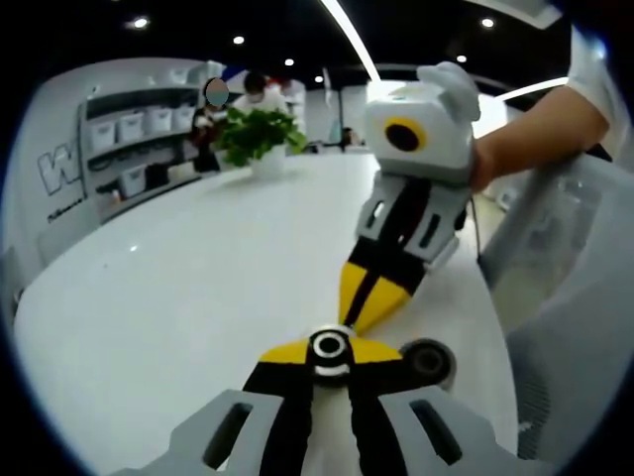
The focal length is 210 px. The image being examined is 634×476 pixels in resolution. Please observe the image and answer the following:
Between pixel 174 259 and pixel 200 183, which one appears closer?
pixel 174 259

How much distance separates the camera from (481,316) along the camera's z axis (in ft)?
0.48

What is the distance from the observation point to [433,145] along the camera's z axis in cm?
10.6

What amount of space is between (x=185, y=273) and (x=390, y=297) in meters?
0.24

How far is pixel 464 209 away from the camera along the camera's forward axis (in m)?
0.12

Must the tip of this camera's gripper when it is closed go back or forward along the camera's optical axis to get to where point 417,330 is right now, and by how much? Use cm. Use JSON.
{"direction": "forward", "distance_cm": 3.2}

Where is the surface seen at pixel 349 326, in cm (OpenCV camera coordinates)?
(1.8, 6.0, 14.3)

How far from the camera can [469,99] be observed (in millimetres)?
84

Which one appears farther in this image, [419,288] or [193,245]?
[193,245]

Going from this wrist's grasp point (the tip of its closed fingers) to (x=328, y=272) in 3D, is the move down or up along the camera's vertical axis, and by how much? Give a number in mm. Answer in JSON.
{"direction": "up", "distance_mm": 28}

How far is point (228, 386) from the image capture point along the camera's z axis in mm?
109

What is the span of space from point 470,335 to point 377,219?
12.5 centimetres

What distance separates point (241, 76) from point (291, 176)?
3404 millimetres

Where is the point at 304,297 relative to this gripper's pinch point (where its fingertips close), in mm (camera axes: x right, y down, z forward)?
(-22, -8, 76)

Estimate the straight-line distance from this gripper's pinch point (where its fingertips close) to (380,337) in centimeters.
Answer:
5.2

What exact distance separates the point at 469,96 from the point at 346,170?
0.81m

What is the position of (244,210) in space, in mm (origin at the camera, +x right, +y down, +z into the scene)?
(-175, -73, 437)

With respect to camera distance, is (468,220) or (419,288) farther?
(468,220)

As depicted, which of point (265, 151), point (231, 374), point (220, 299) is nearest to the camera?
point (231, 374)

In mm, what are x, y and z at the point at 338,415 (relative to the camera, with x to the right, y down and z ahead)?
(8, 101, 94)

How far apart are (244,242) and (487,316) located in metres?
0.32

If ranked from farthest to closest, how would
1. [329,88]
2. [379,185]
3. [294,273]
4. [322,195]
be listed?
[329,88] → [322,195] → [294,273] → [379,185]

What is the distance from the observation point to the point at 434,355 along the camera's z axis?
0.345ft

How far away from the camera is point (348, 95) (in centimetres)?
418.2

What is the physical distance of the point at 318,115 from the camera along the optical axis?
13.883 ft

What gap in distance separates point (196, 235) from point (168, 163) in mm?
2552

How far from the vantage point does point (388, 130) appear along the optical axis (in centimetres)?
11.3
